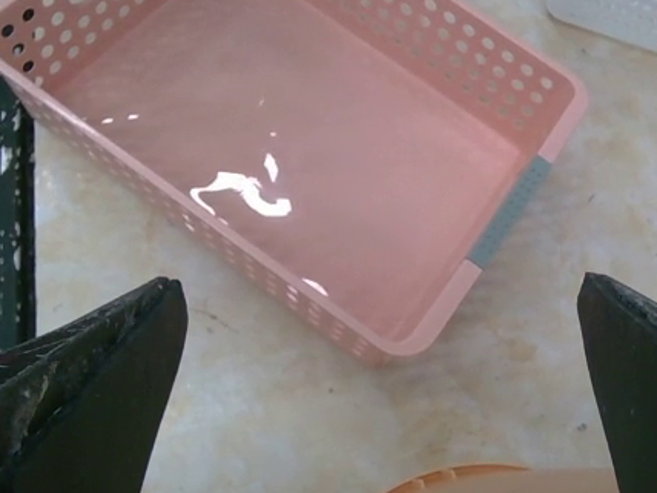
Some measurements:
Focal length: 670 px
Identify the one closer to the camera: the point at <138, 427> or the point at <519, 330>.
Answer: The point at <138, 427> is closest.
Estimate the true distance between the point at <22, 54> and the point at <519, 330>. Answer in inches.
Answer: Somewhere around 13.3 inches.
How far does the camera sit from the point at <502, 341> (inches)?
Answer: That's 16.1 inches.
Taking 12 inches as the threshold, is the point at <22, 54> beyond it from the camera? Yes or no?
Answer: yes
